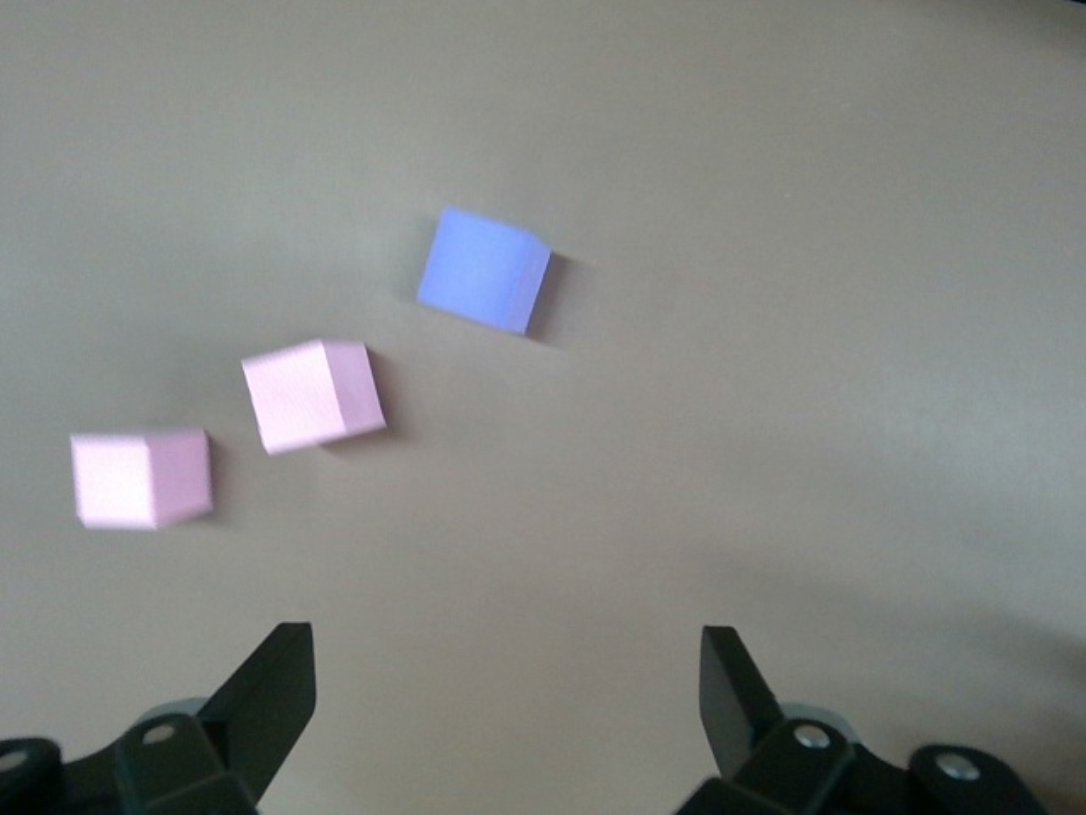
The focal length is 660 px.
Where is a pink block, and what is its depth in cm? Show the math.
Position in the image: (311, 389)
Edge pixels: (253, 408), (371, 378)
Size in pixels = sqrt((371 - 253)^2 + (408 - 378)^2) = 122 px
Real size ≈ 8.1 cm
Distance from the camera = focal length * real size / size in pixels = 660 * 8.1 / 122 = 43.8 cm
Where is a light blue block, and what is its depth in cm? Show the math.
Position in the image: (487, 264)
Edge pixels: (469, 317), (499, 223)
Size in pixels = sqrt((499 - 469)^2 + (317 - 223)^2) = 99 px
Real size ≈ 5.9 cm
Distance from the camera = focal length * real size / size in pixels = 660 * 5.9 / 99 = 39.3 cm
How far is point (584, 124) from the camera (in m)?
0.443
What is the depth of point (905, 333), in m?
0.417
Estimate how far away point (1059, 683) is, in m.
0.417
